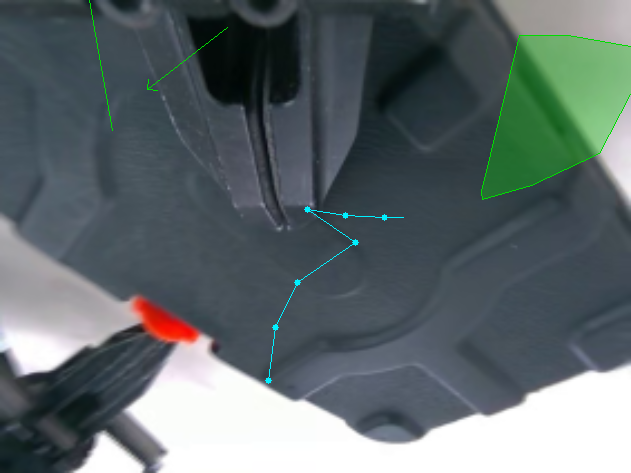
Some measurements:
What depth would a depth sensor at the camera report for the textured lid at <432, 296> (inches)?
4.7 in
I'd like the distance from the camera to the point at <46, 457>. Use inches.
7.1 in
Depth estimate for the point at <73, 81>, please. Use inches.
3.7 in
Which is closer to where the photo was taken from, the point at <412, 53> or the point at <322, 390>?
The point at <412, 53>
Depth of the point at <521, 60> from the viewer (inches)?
3.2 in
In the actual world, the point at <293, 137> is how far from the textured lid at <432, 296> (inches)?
3.1 in
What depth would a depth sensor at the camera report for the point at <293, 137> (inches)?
2.4 in
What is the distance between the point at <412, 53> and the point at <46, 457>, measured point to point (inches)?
8.9 in
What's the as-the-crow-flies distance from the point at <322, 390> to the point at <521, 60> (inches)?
5.1 in
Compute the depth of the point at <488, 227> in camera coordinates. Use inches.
4.1 in
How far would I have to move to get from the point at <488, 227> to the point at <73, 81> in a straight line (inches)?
4.3 in
